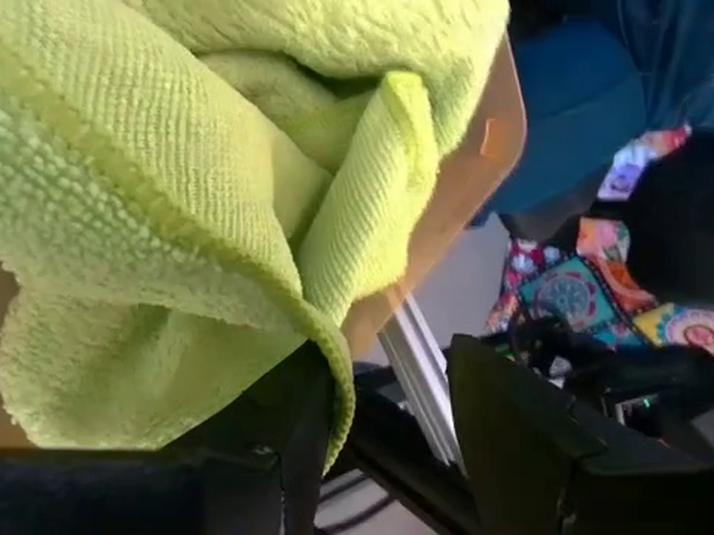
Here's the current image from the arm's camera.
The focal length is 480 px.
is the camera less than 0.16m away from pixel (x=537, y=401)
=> yes
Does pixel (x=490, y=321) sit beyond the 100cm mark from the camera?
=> yes
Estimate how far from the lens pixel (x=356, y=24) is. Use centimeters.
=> 15.3
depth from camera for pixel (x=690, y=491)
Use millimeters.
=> 41
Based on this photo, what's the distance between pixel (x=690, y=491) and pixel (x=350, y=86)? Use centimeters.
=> 15.3
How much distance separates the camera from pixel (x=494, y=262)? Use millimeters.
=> 2034
